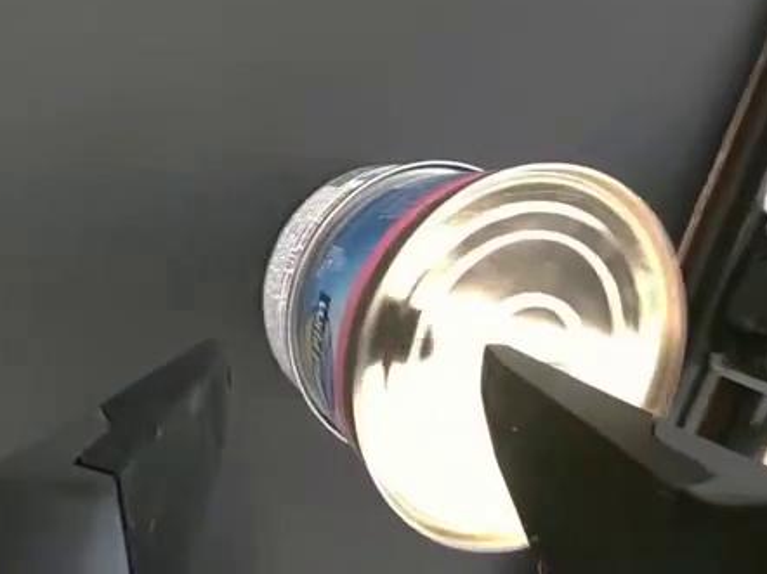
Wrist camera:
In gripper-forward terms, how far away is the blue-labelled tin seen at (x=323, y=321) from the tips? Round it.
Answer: About 2 centimeters along the axis.
